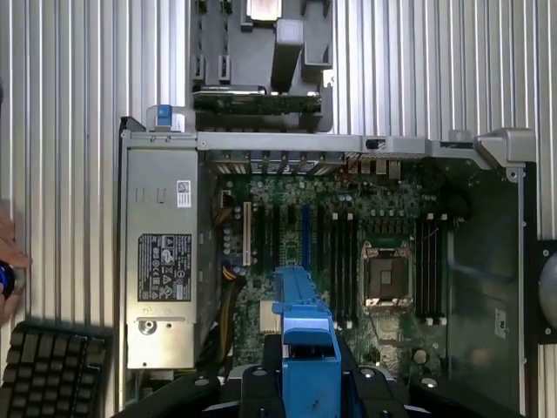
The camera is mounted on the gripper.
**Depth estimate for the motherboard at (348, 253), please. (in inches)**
19.1in.

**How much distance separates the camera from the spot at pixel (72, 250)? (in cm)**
48.0cm.

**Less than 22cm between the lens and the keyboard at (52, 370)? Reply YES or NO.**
NO.

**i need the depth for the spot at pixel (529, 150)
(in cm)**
34.7cm.

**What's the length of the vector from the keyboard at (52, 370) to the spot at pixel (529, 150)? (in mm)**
624mm.

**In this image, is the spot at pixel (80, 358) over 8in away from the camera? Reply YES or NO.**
YES.

